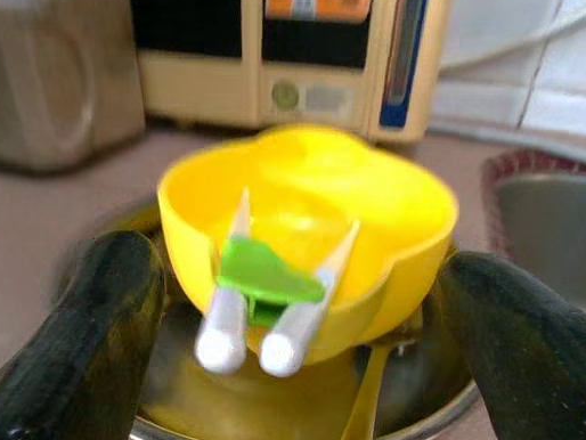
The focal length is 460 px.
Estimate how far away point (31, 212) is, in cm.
26.4
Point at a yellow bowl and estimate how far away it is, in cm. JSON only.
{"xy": [314, 178], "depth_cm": 22.8}
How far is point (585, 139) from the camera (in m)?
0.424
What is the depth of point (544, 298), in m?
0.076
